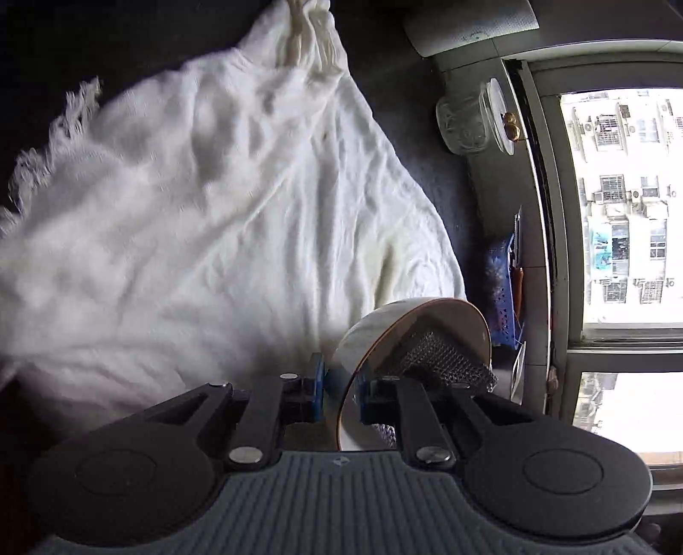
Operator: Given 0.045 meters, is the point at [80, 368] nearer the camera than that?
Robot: Nope
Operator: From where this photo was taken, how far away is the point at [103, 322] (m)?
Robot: Approx. 0.099 meters
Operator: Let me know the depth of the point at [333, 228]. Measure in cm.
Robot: Approx. 19.8 centimeters
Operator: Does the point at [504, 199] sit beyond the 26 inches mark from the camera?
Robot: Nope
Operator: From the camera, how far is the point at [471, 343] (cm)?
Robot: Approx. 17.7 centimeters
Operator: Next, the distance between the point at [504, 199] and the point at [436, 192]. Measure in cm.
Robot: Approx. 16.7 centimeters
